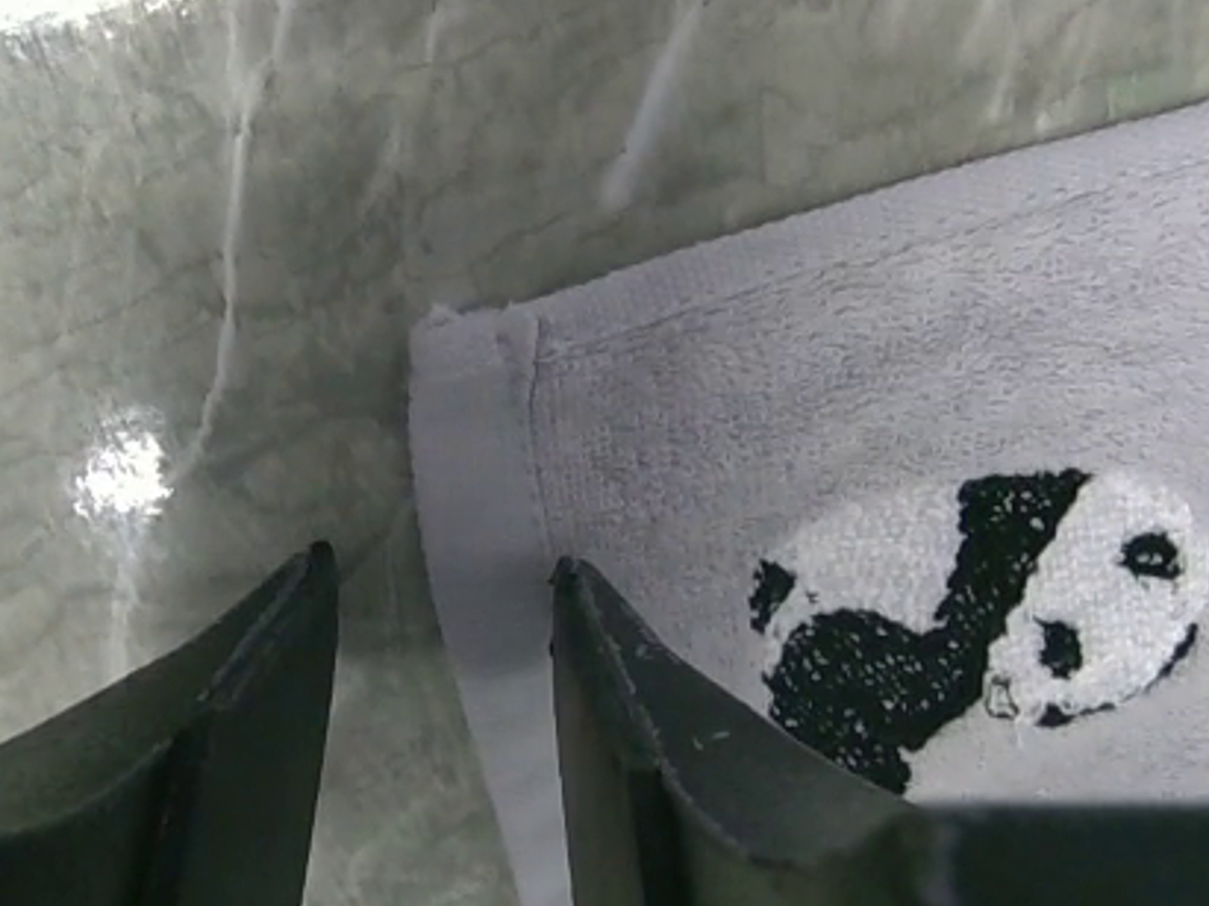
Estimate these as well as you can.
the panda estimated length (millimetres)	66
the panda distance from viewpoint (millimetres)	164
